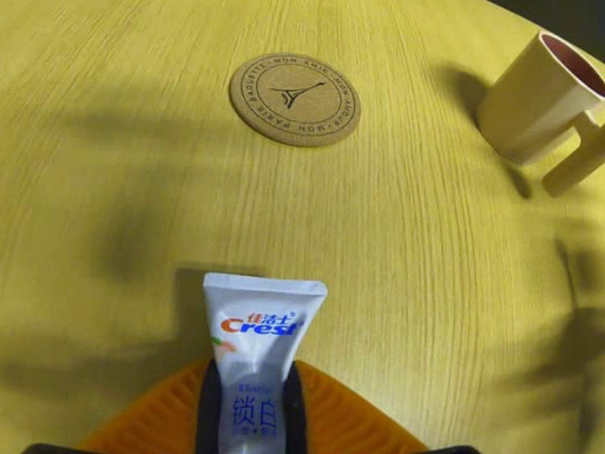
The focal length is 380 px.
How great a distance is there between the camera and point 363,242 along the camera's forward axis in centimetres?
20.2

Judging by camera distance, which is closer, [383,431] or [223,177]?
[383,431]

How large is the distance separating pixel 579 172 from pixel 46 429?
34.5 centimetres

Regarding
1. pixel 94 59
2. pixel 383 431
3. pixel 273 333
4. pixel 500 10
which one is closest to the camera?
pixel 383 431

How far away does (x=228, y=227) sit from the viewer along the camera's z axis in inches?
7.29

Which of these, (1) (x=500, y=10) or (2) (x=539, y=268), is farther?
(1) (x=500, y=10)

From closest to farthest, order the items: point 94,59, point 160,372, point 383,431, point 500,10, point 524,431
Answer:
1. point 383,431
2. point 160,372
3. point 524,431
4. point 94,59
5. point 500,10

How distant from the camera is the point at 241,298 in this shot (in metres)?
0.124

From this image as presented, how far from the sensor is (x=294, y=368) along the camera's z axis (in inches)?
5.20

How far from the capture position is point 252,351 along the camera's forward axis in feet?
0.412

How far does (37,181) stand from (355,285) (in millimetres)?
181

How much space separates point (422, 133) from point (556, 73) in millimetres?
112

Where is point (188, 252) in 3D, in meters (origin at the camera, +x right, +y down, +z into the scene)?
(-0.054, 0.015, 0.174)

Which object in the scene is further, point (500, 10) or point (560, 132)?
point (500, 10)

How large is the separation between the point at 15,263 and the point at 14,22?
247 millimetres

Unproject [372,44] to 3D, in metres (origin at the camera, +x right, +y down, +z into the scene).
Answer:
(0.067, -0.182, 0.297)

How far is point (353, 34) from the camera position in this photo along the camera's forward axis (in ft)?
0.972

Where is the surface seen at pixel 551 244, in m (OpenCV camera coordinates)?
(0.186, 0.018, 0.237)

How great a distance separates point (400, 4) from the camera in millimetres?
360

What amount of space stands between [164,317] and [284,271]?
0.062 metres

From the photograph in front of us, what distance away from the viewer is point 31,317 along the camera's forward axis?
0.137 meters

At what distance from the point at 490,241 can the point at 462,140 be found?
93mm

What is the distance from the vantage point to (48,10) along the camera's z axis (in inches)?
8.62
